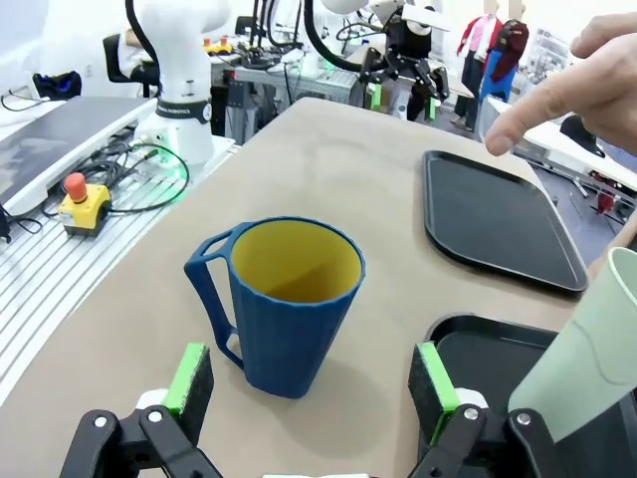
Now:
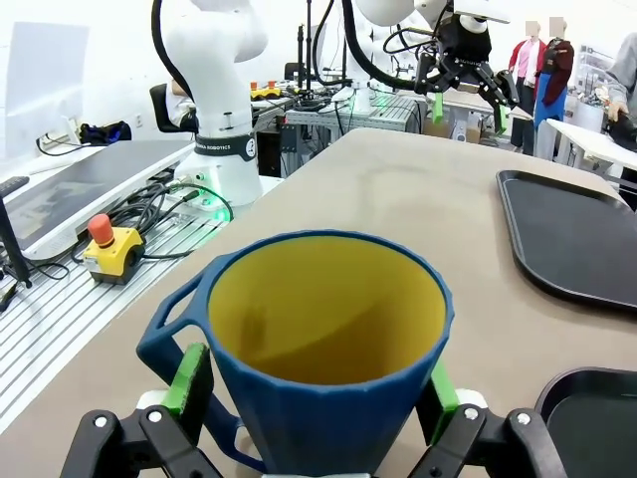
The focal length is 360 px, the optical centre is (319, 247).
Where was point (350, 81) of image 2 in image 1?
[301, 44]
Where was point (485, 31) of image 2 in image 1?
[428, 34]
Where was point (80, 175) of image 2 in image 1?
[43, 132]
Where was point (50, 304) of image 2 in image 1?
[27, 256]
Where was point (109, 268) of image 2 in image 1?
[83, 222]
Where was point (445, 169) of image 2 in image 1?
[379, 145]
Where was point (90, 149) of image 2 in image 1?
[50, 104]
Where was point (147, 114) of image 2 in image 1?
[98, 63]
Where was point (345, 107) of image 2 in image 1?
[294, 68]
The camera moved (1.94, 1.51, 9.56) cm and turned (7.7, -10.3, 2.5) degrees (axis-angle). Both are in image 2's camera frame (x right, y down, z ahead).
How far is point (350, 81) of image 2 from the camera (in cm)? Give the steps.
Match in image 1: (301, 44)
Lens distortion: too large to triangulate
Depth by eye ≈ 160.2 cm
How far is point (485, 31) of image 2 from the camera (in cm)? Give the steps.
Match in image 1: (428, 34)
Lens distortion: too large to triangulate
Depth by eye ≈ 39.3 cm
